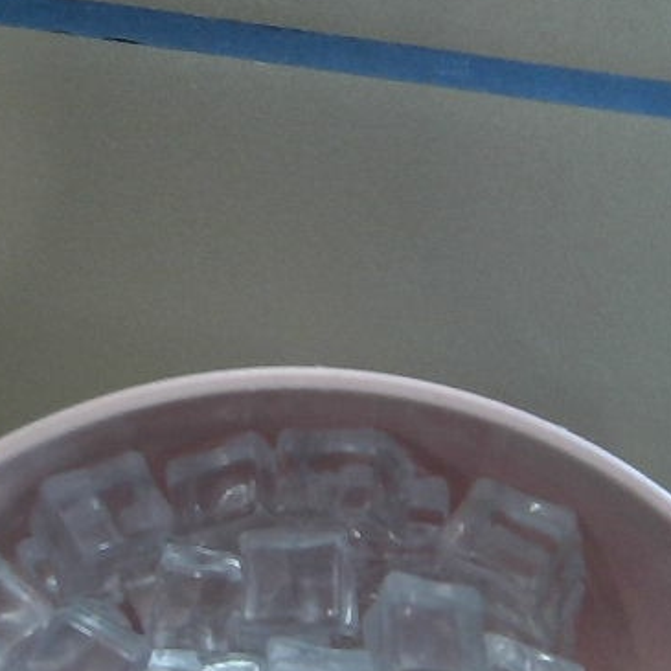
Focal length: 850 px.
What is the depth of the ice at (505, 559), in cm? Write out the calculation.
Actual span ≈ 3.0 cm
Edges: (442, 536), (582, 588)
Apparent span = √((582 − 442)² + (588 − 536)²) = 149 px
Depth = focal length × actual span / apparent span = 850 × 3.0 / 149 = 17.1 cm
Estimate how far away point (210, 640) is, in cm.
18.0
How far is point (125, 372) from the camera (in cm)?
23.4
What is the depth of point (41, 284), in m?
0.234
